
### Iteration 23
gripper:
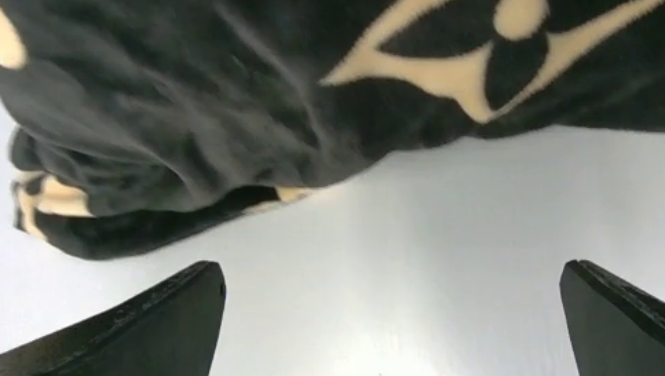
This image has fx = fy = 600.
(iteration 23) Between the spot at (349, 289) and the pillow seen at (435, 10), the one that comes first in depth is the pillow seen at (435, 10).

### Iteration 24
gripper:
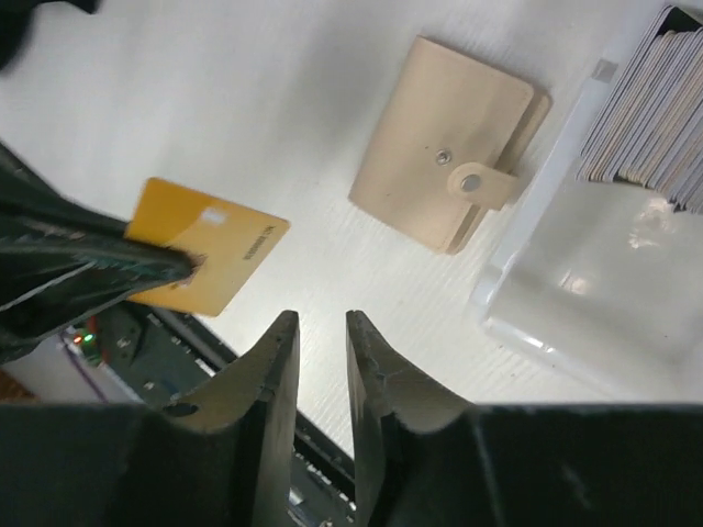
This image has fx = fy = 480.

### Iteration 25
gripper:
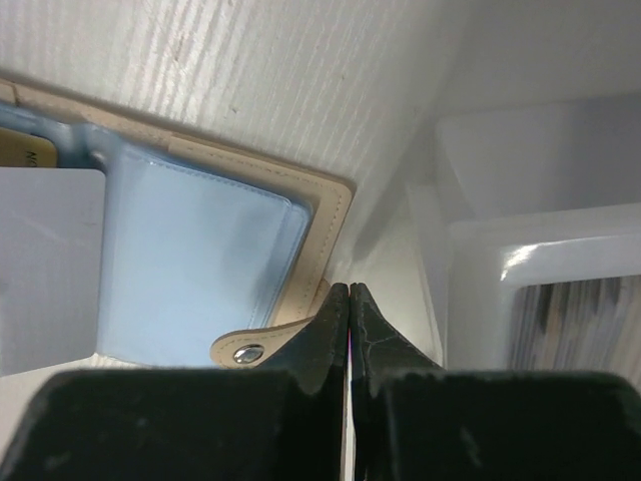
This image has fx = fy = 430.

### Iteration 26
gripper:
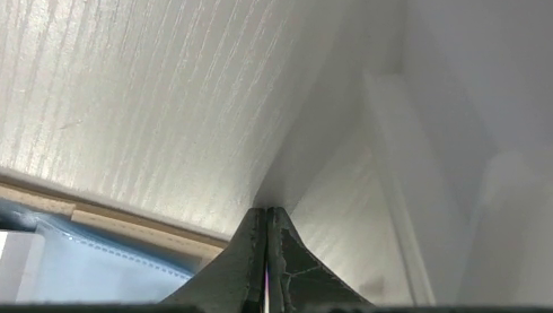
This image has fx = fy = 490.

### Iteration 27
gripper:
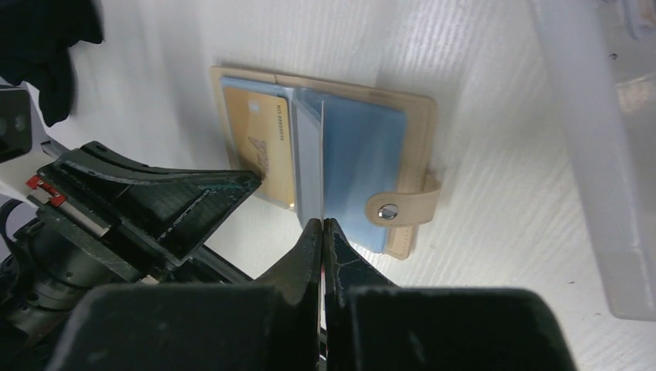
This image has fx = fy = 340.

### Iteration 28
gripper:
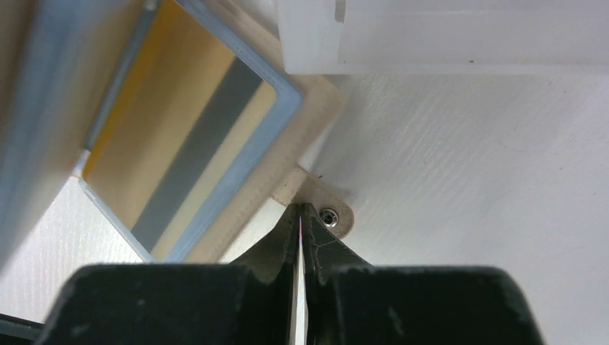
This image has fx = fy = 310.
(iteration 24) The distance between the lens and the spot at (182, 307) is twenty-two centimetres.
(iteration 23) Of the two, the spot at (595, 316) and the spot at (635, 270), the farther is the spot at (635, 270).
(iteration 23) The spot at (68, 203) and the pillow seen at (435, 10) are thirty-three centimetres apart.
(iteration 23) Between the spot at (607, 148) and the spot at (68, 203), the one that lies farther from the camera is the spot at (68, 203).
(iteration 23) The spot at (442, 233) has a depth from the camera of thirty-seven centimetres.
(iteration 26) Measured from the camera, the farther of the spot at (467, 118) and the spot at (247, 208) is the spot at (247, 208).
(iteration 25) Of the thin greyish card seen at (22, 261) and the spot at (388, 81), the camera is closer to the spot at (388, 81).
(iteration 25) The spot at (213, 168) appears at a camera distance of fourteen centimetres.
